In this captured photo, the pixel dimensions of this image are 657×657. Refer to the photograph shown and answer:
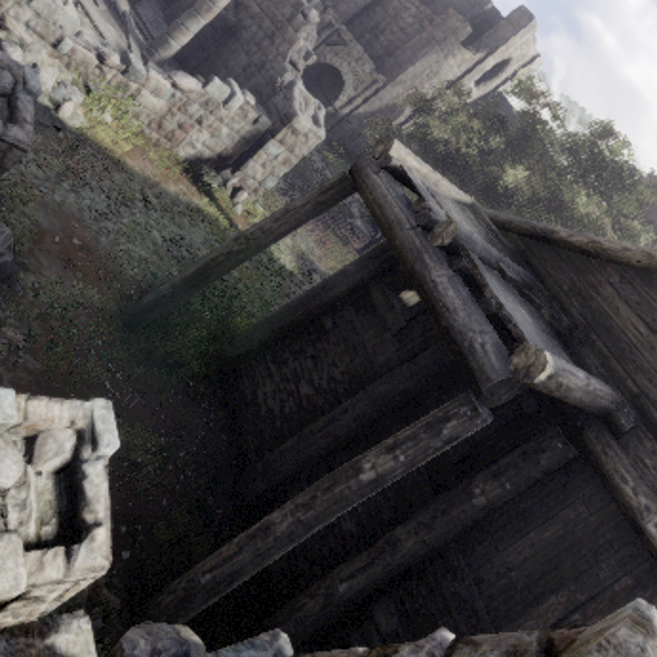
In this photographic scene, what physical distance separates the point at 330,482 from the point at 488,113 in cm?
1955

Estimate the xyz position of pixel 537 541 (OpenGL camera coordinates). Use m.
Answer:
(2.65, -2.60, -7.86)

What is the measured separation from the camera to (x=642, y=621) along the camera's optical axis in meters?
2.77

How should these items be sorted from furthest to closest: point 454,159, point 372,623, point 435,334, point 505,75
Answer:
1. point 505,75
2. point 454,159
3. point 435,334
4. point 372,623

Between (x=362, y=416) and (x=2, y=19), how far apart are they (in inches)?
414

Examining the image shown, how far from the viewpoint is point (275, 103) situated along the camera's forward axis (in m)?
16.9

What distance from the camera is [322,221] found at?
915 inches

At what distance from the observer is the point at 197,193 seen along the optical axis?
16025 millimetres

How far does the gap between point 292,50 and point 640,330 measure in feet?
46.0

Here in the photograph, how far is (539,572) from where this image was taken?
25.3ft

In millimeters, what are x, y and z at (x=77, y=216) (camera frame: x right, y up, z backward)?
(-4459, 2117, -11471)

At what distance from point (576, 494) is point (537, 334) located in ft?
6.73

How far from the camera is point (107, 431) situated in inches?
223

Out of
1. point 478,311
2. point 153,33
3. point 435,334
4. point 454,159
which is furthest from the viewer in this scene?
point 454,159

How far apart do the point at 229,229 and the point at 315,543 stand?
8.98 metres

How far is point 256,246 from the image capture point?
33.0 ft

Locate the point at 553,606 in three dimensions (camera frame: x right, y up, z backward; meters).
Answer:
(2.65, -3.16, -7.41)

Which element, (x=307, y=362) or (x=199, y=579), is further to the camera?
(x=307, y=362)

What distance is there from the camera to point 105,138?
1366cm

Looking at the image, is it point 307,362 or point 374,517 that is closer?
point 374,517

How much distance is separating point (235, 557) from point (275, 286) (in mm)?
9649

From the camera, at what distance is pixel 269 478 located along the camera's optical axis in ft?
33.5

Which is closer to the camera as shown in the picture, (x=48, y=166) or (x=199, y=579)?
(x=199, y=579)
